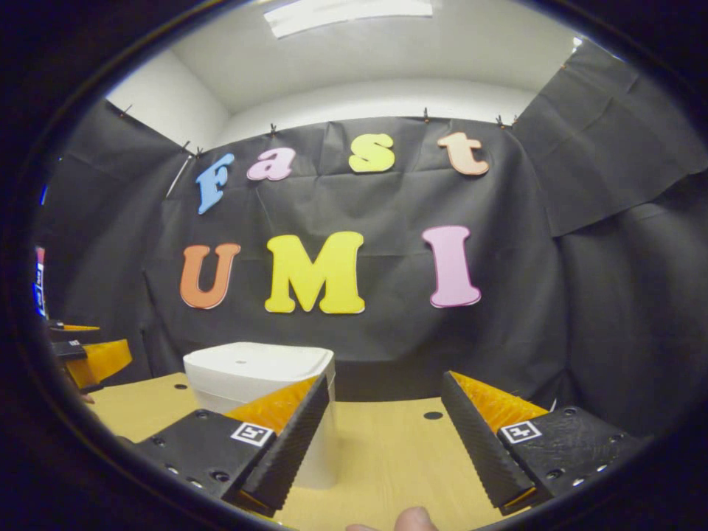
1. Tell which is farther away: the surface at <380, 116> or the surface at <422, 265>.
the surface at <380, 116>
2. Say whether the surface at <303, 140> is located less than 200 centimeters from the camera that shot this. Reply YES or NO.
YES
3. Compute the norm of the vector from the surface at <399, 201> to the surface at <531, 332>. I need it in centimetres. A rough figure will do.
71 centimeters
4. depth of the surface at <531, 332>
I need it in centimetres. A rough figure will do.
59 centimeters
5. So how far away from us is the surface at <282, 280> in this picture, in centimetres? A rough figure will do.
81 centimeters
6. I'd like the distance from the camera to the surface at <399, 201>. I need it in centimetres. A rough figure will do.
82 centimeters
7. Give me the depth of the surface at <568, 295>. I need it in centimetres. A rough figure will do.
56 centimeters
